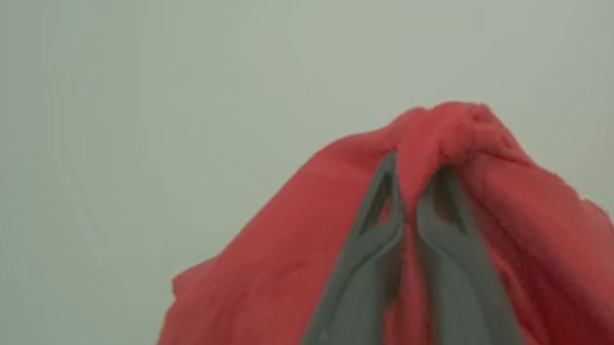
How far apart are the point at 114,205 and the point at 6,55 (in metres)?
0.13

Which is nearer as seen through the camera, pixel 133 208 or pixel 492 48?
pixel 133 208

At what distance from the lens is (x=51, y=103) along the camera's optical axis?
14.34 inches

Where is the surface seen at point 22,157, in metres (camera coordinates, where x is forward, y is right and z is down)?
(0.366, -0.198, -0.011)

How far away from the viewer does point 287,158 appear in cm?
40.9

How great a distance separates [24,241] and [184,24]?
7.75 inches

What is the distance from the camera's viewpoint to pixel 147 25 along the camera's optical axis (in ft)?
1.21

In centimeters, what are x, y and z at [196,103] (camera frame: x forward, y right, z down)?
(38.6, -8.5, -5.5)

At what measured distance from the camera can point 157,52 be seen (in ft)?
1.23

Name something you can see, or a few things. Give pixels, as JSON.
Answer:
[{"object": "red garment", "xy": [555, 285]}]

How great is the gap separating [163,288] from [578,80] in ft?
1.56

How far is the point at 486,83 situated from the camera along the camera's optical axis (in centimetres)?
44.7

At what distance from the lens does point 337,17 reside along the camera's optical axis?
0.40 m

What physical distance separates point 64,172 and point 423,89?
0.30 metres

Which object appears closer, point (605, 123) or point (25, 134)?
point (25, 134)

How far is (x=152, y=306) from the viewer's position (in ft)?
1.32

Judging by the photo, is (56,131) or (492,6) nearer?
(56,131)

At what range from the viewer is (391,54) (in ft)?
1.37
